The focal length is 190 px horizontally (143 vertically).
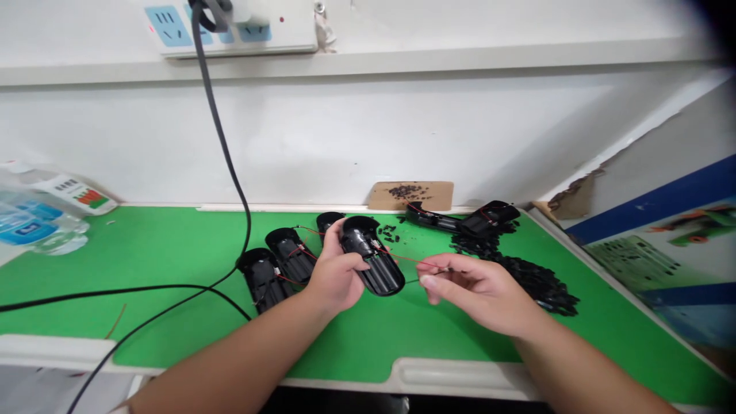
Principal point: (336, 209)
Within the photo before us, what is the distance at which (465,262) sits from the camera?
0.193 metres

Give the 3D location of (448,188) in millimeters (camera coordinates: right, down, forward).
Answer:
(248, -63, 409)

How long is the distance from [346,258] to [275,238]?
0.647 ft

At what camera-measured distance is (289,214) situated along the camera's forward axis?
472mm

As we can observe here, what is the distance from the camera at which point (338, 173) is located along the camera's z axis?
1.294 feet

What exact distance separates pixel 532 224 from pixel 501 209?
0.276 feet

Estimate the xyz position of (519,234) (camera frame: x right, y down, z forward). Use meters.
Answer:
(0.386, 0.070, 0.391)

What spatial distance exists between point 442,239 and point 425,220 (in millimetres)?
62

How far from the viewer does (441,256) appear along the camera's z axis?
20.6 cm

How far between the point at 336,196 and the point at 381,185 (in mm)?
113

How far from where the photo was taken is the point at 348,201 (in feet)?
1.535

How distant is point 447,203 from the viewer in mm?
429

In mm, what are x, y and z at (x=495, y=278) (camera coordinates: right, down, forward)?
(154, 88, 179)

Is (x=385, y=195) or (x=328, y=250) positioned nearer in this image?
(x=328, y=250)

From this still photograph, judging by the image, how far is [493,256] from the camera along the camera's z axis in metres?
0.338

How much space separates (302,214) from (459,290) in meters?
0.364

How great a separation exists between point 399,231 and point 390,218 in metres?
0.046

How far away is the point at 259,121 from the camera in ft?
1.005

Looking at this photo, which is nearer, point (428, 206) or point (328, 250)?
point (328, 250)

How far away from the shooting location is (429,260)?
21.0 centimetres
